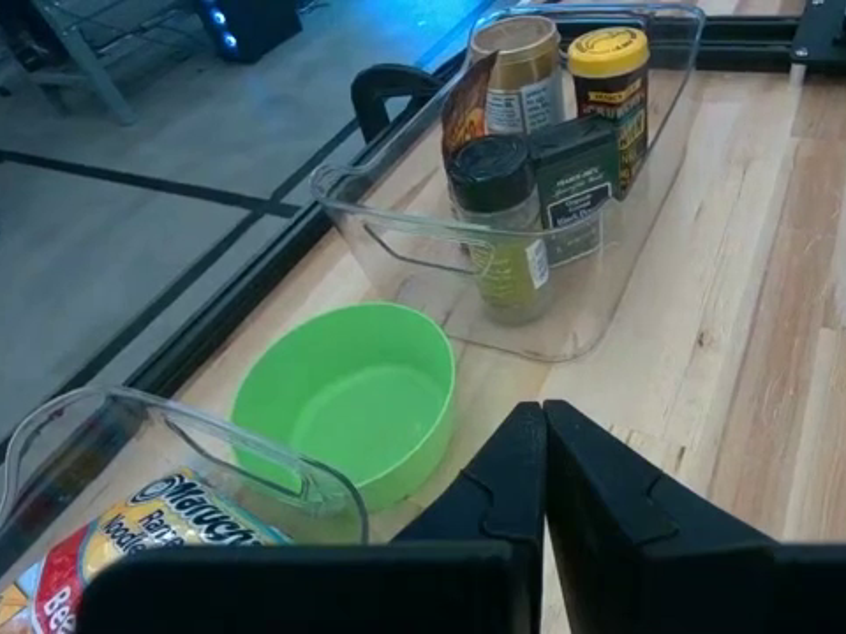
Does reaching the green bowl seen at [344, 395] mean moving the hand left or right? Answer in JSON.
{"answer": "left"}

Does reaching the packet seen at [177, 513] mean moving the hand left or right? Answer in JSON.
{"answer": "left"}

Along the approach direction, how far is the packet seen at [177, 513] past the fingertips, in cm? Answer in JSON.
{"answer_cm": 7.6}

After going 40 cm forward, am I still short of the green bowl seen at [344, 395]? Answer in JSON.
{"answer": false}

